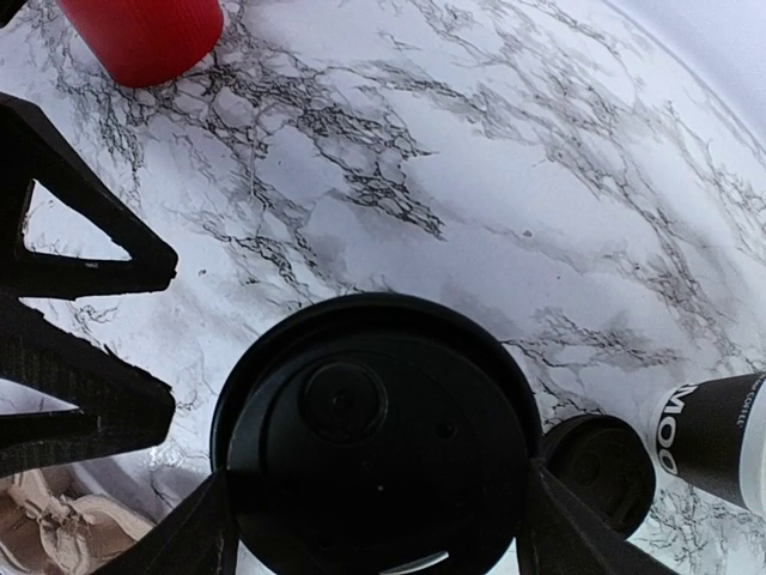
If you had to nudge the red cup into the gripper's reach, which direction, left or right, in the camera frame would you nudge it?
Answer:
right
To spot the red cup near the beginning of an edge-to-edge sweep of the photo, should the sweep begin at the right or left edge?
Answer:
left
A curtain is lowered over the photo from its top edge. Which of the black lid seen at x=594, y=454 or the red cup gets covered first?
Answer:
the red cup
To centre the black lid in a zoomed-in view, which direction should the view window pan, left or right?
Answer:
right
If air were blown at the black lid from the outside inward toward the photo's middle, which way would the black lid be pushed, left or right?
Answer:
left
